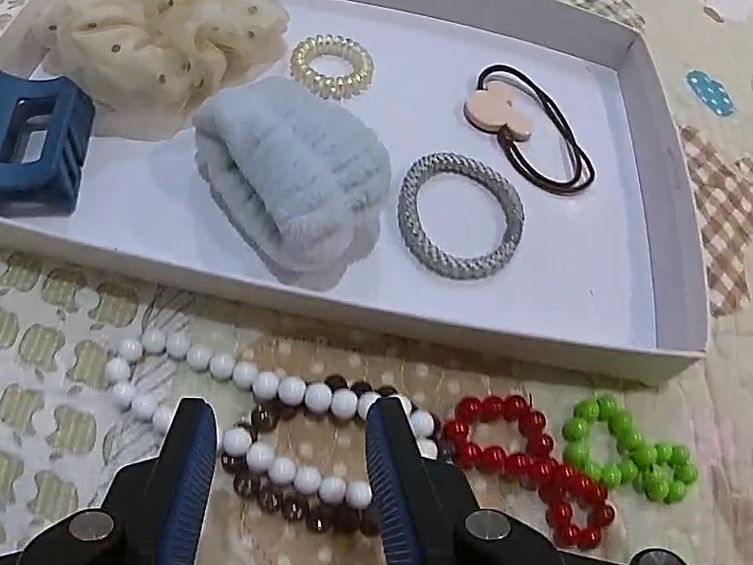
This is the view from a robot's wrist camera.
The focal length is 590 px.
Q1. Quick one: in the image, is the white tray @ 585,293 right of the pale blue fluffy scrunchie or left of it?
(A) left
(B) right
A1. B

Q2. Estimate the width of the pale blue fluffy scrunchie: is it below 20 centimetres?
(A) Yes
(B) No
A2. A

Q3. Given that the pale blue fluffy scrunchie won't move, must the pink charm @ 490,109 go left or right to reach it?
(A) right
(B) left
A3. B

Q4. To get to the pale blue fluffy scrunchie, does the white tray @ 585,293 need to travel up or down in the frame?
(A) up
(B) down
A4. A

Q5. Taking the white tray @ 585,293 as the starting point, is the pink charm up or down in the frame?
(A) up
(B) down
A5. A

